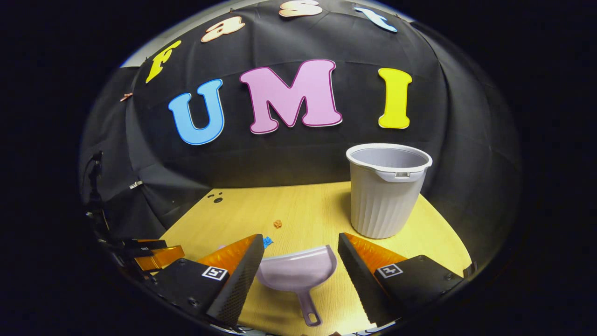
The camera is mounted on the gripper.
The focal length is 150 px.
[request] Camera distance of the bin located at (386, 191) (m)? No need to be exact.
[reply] Close to 0.25 meters.
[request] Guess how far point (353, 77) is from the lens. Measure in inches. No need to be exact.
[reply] That's 15 inches.
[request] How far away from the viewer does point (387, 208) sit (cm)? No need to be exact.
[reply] 27 centimeters from the camera.
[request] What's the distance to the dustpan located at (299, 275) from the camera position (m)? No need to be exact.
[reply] Roughly 0.26 meters.
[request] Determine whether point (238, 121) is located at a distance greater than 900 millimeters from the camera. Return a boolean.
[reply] False
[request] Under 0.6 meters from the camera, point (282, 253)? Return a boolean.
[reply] True
